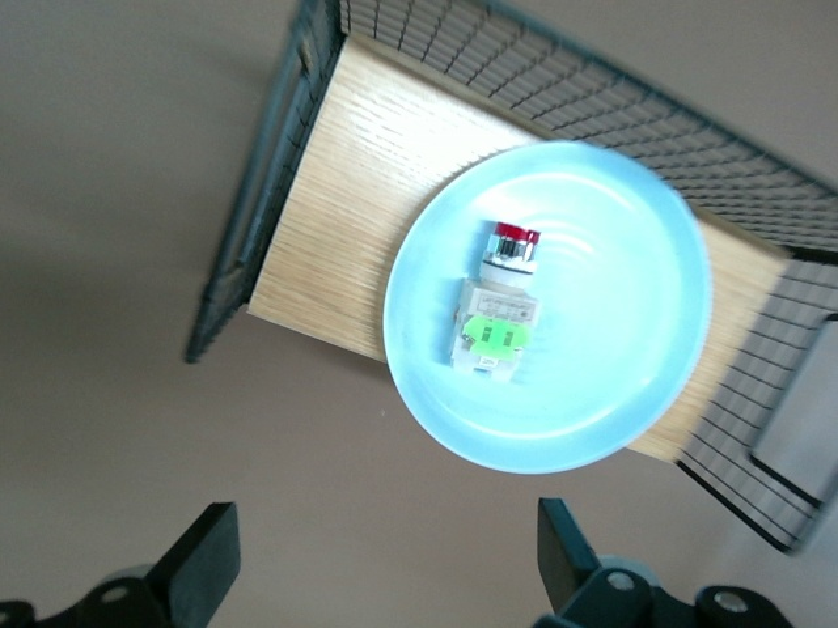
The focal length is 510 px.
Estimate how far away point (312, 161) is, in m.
0.255
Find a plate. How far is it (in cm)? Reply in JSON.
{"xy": [621, 284], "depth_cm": 29.6}
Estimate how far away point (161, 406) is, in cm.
44.4
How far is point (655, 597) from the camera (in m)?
0.100
